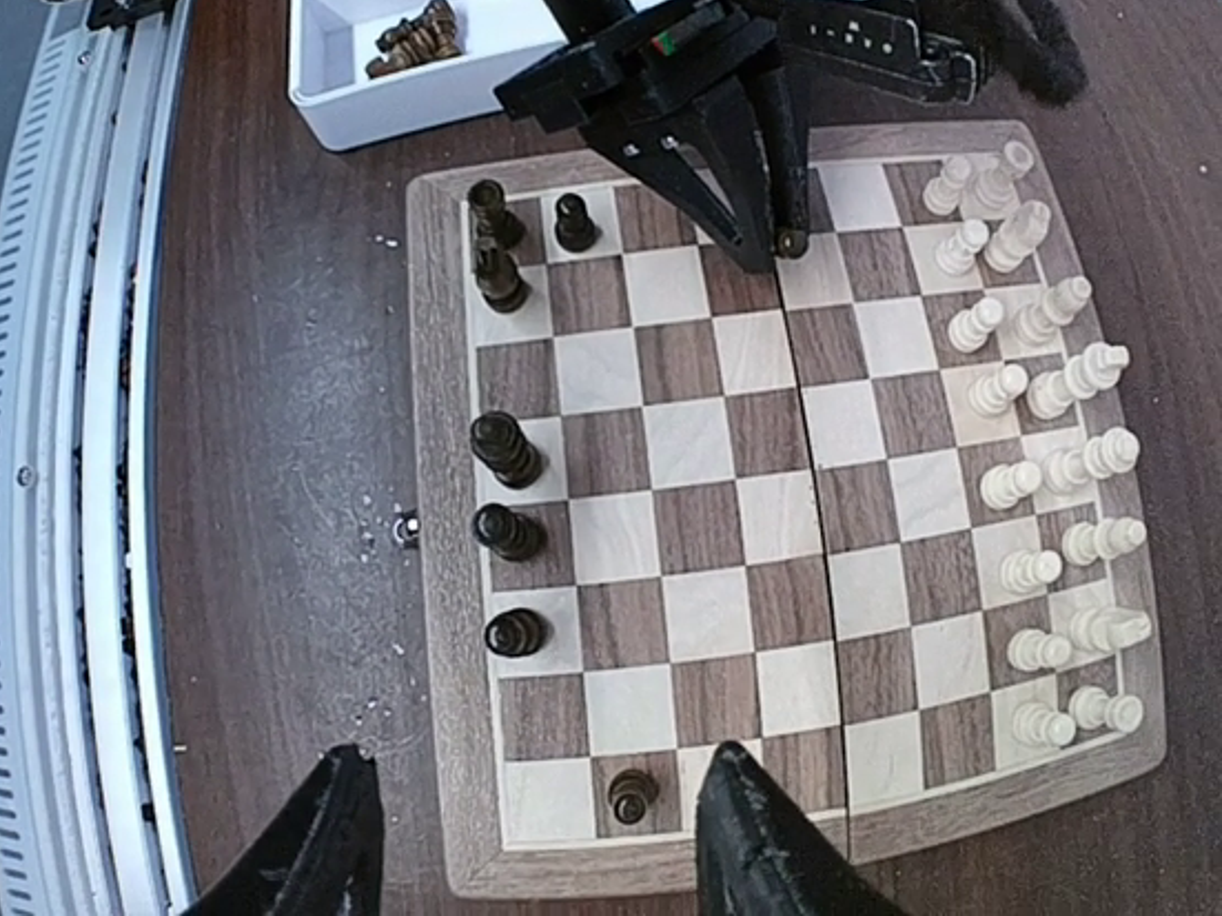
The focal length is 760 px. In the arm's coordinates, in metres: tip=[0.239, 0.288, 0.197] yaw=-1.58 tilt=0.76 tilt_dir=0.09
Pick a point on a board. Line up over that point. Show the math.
Board: pixel (766, 573)
Spot straight below the gripper: (583, 693)
Error right in the image ≈ 0.066 m
Error up in the image ≈ 0.039 m
Image right, in the arm's axes = (cos(yaw), sin(yaw)) = (cos(-1.58), sin(-1.58)) = (-0.009, -1.000)
Image up, in the arm's axes = (-sin(yaw), cos(yaw)) = (1.000, -0.009)
Move = error right · image right + error up · image up = 0.066 · (-0.009, -1.000) + 0.039 · (1.000, -0.009) = (0.038, -0.066) m
New position = tip + move = (0.239, 0.288) + (0.038, -0.066) = (0.277, 0.222) m
Length of the move = √(0.038² + (-0.066)²) = 0.076 m
Lined up before moving (within 0.02 m)? 0.076 ≥ 0.02, so no
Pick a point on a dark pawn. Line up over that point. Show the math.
Dark pawn: pixel (500, 444)
Spot straight below the gripper: (583, 693)
Error right in the image ≈ -0.020 m
Error up in the image ≈ 0.077 m
Image right, in the arm's axes = (cos(yaw), sin(yaw)) = (cos(-1.58), sin(-1.58)) = (-0.009, -1.000)
Image up, in the arm's axes = (-sin(yaw), cos(yaw)) = (1.000, -0.009)
Move = error right · image right + error up · image up = -0.020 · (-0.009, -1.000) + 0.077 · (1.000, -0.009) = (0.077, 0.019) m
New position = tip + move = (0.239, 0.288) + (0.077, 0.019) = (0.316, 0.307) m
Length of the move = √(0.077² + 0.019²) = 0.079 m
Lined up before moving (within 0.02 m)? 0.079 ≥ 0.02, so no
